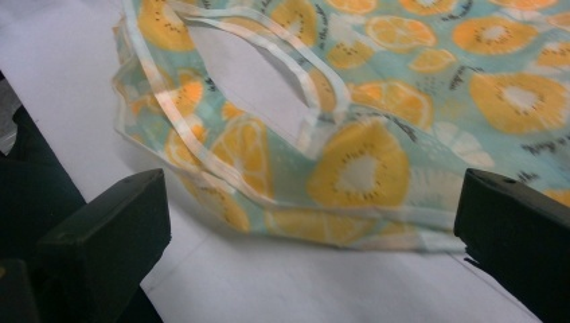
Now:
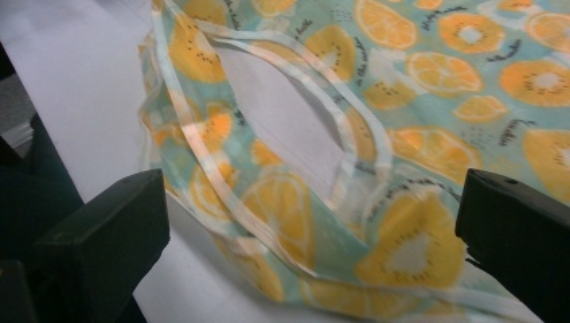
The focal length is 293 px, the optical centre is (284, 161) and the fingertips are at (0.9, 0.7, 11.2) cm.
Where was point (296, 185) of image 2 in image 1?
[255, 125]
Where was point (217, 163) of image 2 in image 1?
[190, 125]
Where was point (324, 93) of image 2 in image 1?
[289, 57]
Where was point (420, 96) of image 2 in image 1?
[377, 53]
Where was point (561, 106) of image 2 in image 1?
[505, 53]
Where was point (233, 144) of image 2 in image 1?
[205, 108]
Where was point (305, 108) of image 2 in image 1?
[272, 73]
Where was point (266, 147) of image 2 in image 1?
[235, 107]
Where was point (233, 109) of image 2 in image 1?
[203, 77]
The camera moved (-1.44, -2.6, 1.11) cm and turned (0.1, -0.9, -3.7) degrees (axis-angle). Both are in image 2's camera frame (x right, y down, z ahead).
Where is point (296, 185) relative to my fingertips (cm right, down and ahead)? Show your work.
Same point in image 1: (255, 125)
Lens distortion: small
Corrected for the turn = (255, 125) rotated by (-0.1, 0.9, 3.7) degrees = (262, 124)
Disparity in y = 124 - 185 = -61 px
Pixels from centre = 124 - 161 = -37 px
Depth = (focal length * move down - pixels from centre * move ahead) / disparity = (293 * (-2.6) - (-37) * 1.11) / (-61) = (-761.8 - (-41.07)) / (-61) = -720.73 / (-61) = 11.8 cm
Right of the camera = (x - centre x) * depth / focal length = (296 - 284) * 11.8 / 293 = 0.5 cm
Down from the camera = (y - centre y) * depth / focal length = (185 - 161) * 11.8 / 293 = 1.0 cm
Offset = (right, down, depth) - fingertips = (0.5, 1.0, 11.8) - (0.9, 0.7, 11.2) = (-0.4, 0.3, 0.6) cm
Would closing now pinch that exact spot? yes
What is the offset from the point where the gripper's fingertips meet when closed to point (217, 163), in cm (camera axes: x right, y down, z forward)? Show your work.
Same point in image 1: (190, 125)
Lens distortion: small
Corrected for the turn = (190, 125) rotated by (-0.1, 0.9, 3.7) degrees = (198, 120)
Disparity in y = 120 - 163 = -43 px
Pixels from centre = 120 - 161 = -41 px
Depth = (focal length * move down - pixels from centre * move ahead) / disparity = (293 * (-2.6) - (-41) * 1.11) / (-43) = (-761.8 - (-45.51)) / (-43) = -716.29 / (-43) = 16.7 cm
Right of the camera = (x - centre x) * depth / focal length = (217 - 284) * 16.7 / 293 = -3.8 cm
Down from the camera = (y - centre y) * depth / focal length = (163 - 161) * 16.7 / 293 = 0.1 cm
Offset = (right, down, depth) - fingertips = (-3.8, 0.1, 16.7) - (0.9, 0.7, 11.2) = (-4.7, -0.6, 5.5) cm
Would closing now pinch that exact spot? no
